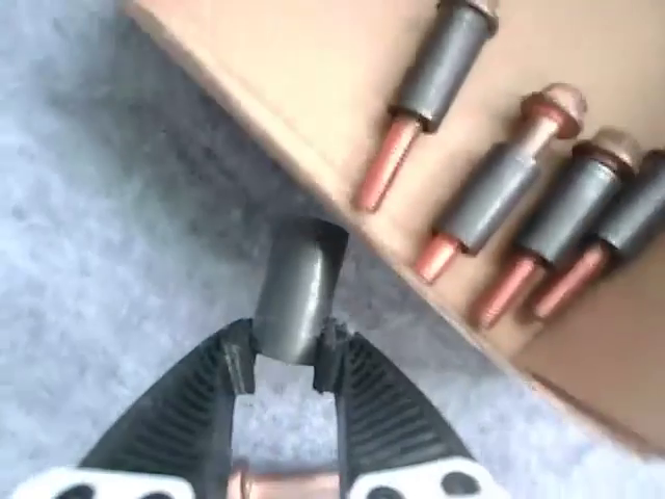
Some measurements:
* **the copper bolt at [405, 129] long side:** 1.3 inches
